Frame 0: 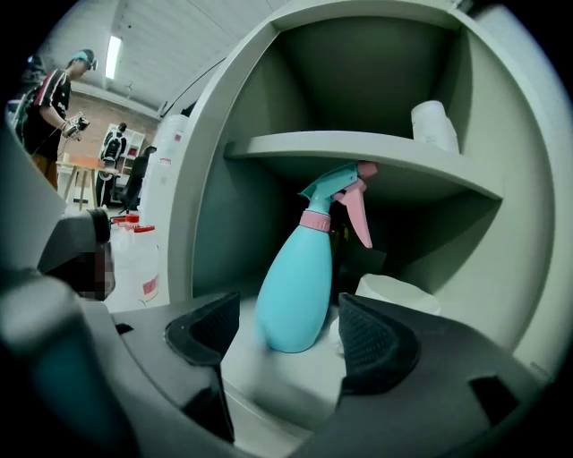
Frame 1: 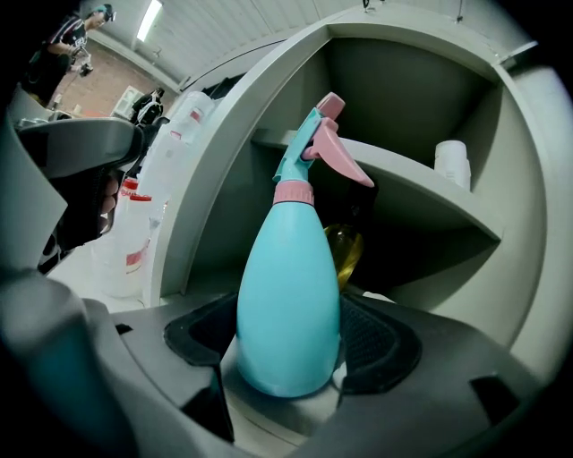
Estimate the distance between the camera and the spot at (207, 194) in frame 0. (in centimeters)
~14.5 centimetres
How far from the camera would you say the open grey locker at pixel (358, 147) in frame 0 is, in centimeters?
~9.0 centimetres
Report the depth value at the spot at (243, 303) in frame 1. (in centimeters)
~7.3 centimetres
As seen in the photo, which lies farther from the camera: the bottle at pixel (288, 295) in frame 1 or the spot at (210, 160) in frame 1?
the spot at (210, 160) in frame 1
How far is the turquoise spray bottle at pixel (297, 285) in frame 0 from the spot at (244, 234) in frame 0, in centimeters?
~13.4 centimetres
